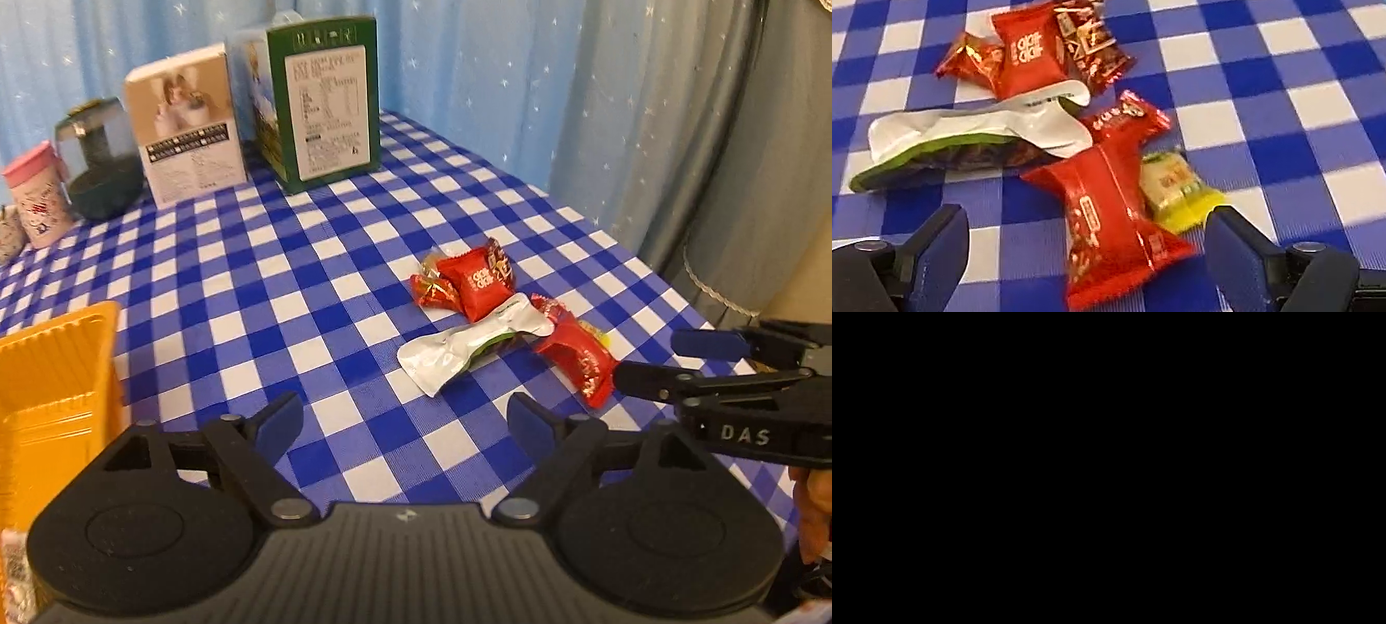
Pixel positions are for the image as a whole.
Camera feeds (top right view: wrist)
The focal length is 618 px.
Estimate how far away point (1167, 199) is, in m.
0.245
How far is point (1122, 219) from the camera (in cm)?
22.2
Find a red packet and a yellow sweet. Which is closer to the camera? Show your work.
Red packet: pixel (1117, 226), depth: about 22.1 cm
Yellow sweet: pixel (1178, 189), depth: about 24.8 cm
Compare the depths: 22.1 < 24.8
Closer to the camera: red packet
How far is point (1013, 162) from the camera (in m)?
0.282
